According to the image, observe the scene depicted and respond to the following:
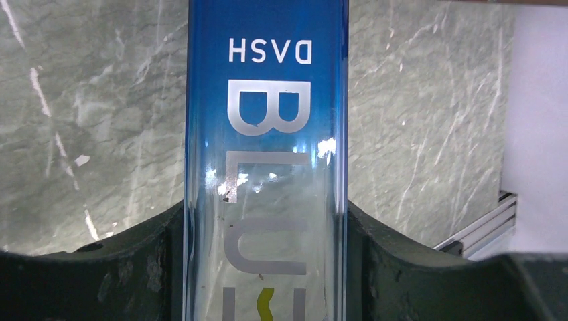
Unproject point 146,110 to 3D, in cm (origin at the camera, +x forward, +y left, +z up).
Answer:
(21.5, 10.2, 3.9)

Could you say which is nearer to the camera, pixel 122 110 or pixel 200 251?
pixel 200 251

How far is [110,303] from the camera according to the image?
0.201ft

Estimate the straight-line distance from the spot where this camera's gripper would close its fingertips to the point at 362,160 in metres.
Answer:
0.212

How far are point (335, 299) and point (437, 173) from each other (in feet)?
1.239

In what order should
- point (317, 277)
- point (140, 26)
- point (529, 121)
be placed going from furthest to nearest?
point (529, 121) → point (140, 26) → point (317, 277)

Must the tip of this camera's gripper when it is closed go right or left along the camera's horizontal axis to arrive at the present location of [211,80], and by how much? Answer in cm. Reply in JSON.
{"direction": "left", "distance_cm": 1.9}

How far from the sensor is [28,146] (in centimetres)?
18.6

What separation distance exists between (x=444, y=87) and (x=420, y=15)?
0.104 meters

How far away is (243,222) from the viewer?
10.0cm

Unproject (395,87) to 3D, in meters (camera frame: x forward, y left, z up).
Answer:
(0.340, -0.132, 0.088)

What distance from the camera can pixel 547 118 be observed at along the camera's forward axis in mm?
482

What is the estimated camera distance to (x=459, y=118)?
418mm

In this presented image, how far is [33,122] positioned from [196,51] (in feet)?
0.511

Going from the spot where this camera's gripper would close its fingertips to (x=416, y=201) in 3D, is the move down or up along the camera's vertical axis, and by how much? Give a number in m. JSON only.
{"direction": "down", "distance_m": 0.038}

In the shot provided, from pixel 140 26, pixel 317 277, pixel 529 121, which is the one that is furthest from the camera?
pixel 529 121

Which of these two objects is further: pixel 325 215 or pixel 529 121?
pixel 529 121

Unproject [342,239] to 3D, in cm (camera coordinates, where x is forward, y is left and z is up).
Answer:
(10.2, -2.1, -2.7)

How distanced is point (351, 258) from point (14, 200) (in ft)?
0.716

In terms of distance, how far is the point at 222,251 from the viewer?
3.93 inches

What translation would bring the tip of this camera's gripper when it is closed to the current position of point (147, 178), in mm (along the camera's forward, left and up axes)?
(76, 100, 5)

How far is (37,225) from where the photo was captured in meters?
0.196

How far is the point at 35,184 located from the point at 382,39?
33.7 cm

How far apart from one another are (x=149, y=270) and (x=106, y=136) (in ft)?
0.537

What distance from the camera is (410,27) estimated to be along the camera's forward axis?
1.090 ft

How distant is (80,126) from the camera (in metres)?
0.197

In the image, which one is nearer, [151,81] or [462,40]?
[151,81]
